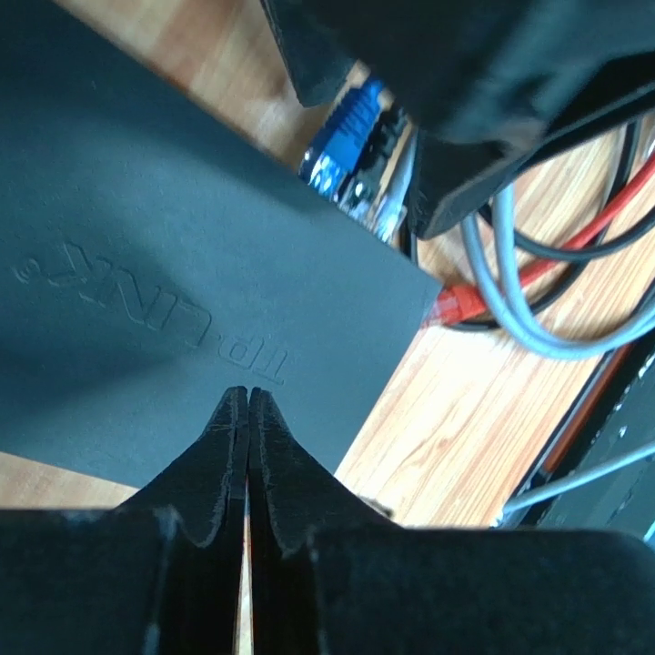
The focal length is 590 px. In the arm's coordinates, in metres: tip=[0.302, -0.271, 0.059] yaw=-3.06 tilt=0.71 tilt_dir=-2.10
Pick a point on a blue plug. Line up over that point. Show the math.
Blue plug: pixel (338, 142)
Where the gripper would land: (204, 368)
Error right in the image ≈ 0.041 m
Error up in the image ≈ 0.065 m
Image right, in the arm's axes = (cos(yaw), sin(yaw)) = (cos(-3.06), sin(-3.06)) = (-0.997, -0.082)
Image up, in the arm's axes = (-sin(yaw), cos(yaw)) = (0.082, -0.997)
Move = error right * image right + error up * image up = 0.041 * (-0.997, -0.082) + 0.065 * (0.082, -0.997) = (-0.036, -0.068) m
New position = tip + move = (0.302, -0.271) + (-0.036, -0.068) = (0.266, -0.339) m
Distance to move = sqrt((-0.036)^2 + (-0.068)^2) = 0.077 m
Lined up before the move (within 0.02 m)? 0.077 >= 0.02, so no
